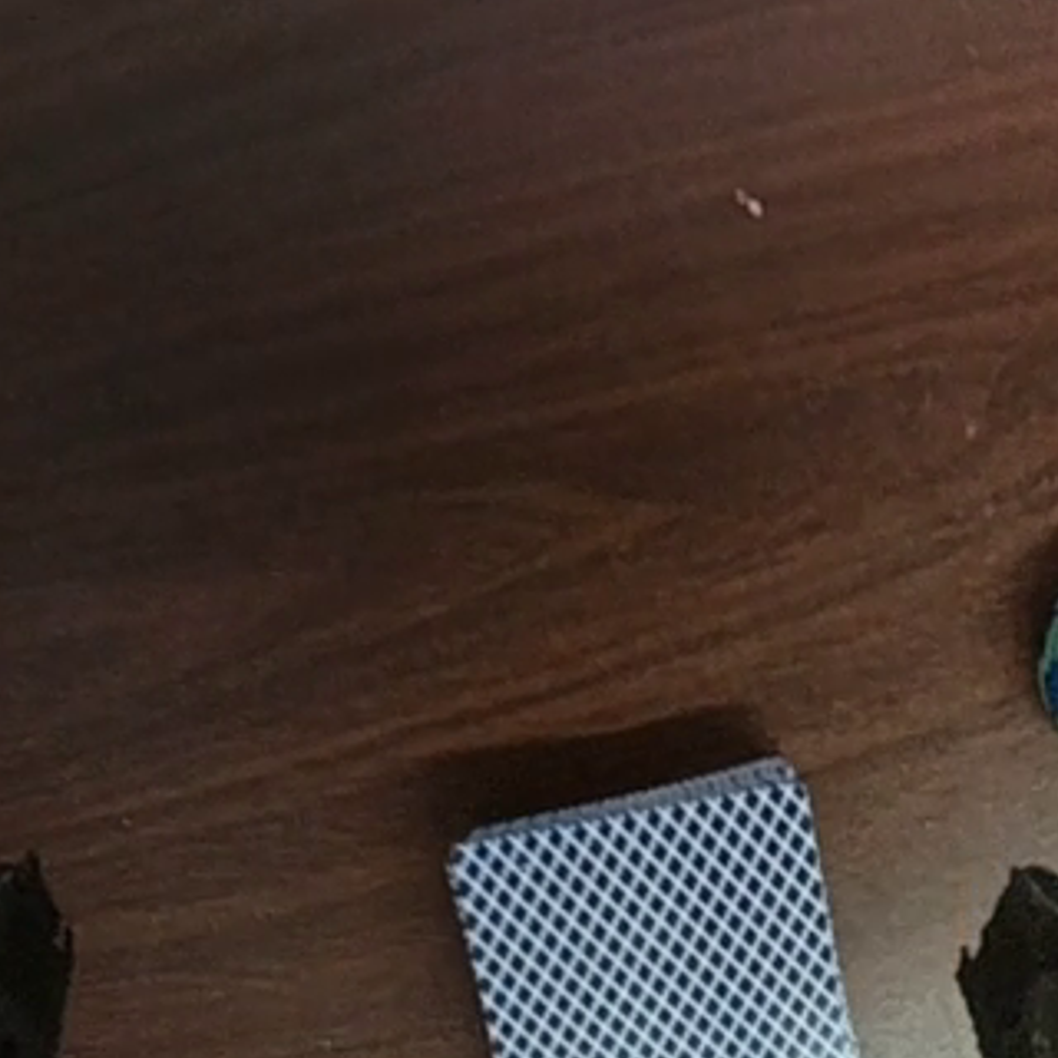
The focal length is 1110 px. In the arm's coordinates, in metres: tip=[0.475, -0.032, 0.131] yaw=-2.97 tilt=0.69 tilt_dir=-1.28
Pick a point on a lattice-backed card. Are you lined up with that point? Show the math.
Lattice-backed card: pixel (649, 937)
Going straight down, the gripper lands at: (569, 816)
Offset right in the image: about 0.014 m
Offset up in the image: about -0.022 m
Image right, in the arm's axes = (cos(yaw), sin(yaw)) = (cos(-2.97), sin(-2.97)) = (-0.985, -0.171)
Image up, in the arm's axes = (-sin(yaw), cos(yaw)) = (0.171, -0.985)
Move = offset right * image right + offset up * image up = 0.014 * (-0.985, -0.171) + (-0.022) * (0.171, -0.985) = (-0.018, 0.019) m
Target = tip + move = (0.475, -0.032) + (-0.018, 0.019) = (0.457, -0.013) m
Length of the move = sqrt((-0.018)^2 + 0.019^2) = 0.026 m
Lined up (within 0.02 m)? 0.026 >= 0.02, so no
